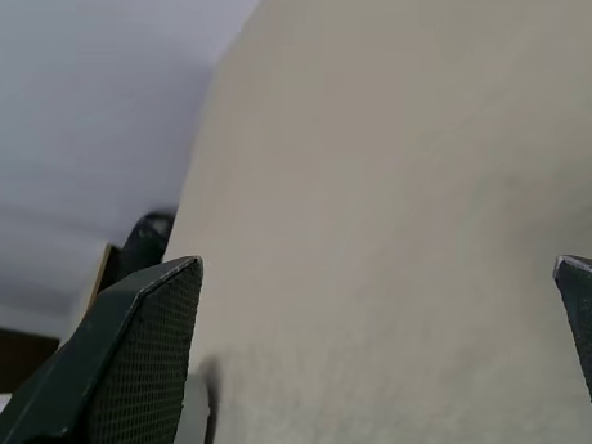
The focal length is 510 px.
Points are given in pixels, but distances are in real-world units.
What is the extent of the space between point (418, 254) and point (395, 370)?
1.78 inches

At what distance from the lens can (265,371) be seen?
0.297 meters

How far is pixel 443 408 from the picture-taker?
0.163 m

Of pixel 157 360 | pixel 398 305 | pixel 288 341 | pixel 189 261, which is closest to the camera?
pixel 157 360

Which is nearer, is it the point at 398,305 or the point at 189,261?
the point at 189,261

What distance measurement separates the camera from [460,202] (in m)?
0.185

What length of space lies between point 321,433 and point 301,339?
0.054 meters

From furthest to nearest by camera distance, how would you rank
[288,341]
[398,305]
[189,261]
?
[288,341], [398,305], [189,261]

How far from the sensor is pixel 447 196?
193mm

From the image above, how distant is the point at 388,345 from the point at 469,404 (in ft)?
0.162

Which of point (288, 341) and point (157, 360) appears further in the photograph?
point (288, 341)

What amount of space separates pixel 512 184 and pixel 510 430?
2.97 inches

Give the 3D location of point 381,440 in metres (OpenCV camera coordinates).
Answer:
(0.032, 0.081, 0.186)

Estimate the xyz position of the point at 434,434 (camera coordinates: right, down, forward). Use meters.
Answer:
(0.045, 0.069, 0.163)

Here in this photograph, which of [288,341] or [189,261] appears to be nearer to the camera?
[189,261]

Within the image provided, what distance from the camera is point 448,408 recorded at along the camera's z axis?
16.1cm

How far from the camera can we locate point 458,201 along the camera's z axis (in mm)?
186

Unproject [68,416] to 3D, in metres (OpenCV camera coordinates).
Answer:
(-0.025, 0.021, 0.056)

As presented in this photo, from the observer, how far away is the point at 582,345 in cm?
8.8

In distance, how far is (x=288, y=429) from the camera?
0.250 metres

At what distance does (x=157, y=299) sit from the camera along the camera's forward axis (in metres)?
0.079

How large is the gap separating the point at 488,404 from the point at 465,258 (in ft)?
0.161

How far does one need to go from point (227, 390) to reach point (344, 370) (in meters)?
0.146
